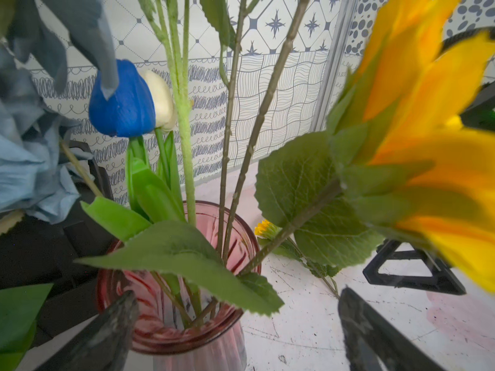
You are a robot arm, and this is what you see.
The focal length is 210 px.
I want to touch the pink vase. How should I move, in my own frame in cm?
Looks like 2 cm to the left, 10 cm down and 3 cm forward.
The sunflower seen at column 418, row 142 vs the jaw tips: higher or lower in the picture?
The sunflower seen at column 418, row 142 is higher in the picture.
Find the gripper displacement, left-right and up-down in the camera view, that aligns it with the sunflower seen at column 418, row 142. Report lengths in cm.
The move is 4 cm to the right and 7 cm up.
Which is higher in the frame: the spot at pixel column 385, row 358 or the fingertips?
The fingertips are higher in the frame.
